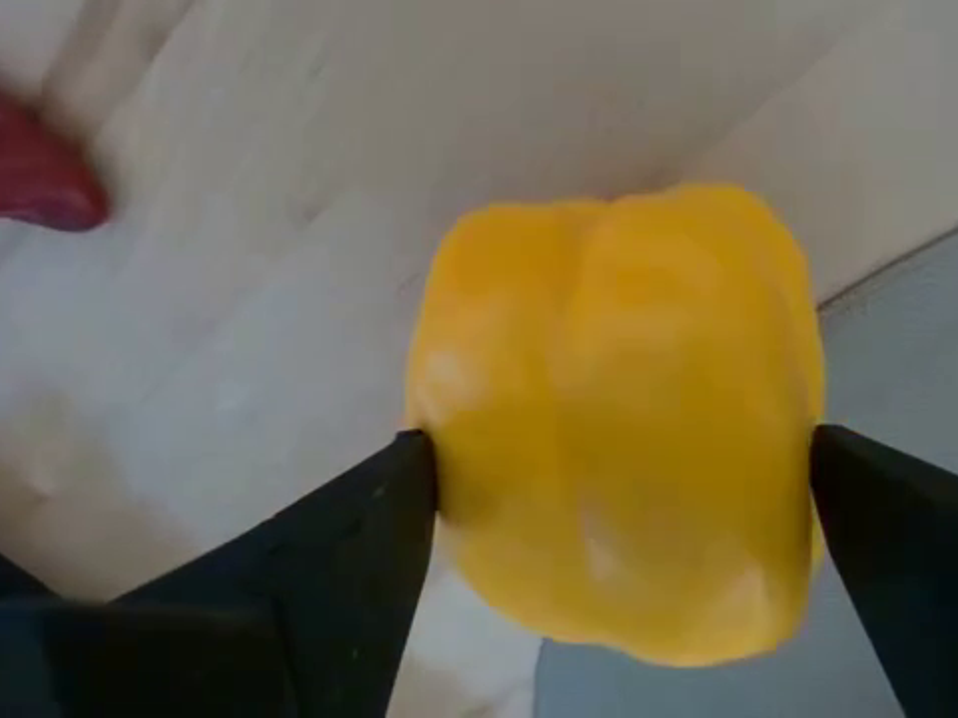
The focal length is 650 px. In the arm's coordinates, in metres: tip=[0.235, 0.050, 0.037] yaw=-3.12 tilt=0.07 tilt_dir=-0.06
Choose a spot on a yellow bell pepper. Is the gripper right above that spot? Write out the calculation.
Yellow bell pepper: at (613, 407)
Spot straight below the gripper: (611, 469)
Offset right in the picture ≈ -0.001 m
Offset up in the picture ≈ 0.016 m
Picture right, in the arm's axes = (cos(yaw), sin(yaw)) = (cos(-3.12), sin(-3.12)) = (-1.000, -0.022)
Picture up, in the arm's axes = (-sin(yaw), cos(yaw)) = (0.022, -1.000)
Move = offset right * picture right + offset up * picture up = -0.001 * (-1.000, -0.022) + 0.016 * (0.022, -1.000) = (0.001, -0.016) m
Target = tip + move = (0.235, 0.050) + (0.001, -0.016) = (0.236, 0.034) m
Distance to move = sqrt(0.001^2 + (-0.016)^2) = 0.016 m
Lined up (within 0.02 m)? 0.016 < 0.02, so yes
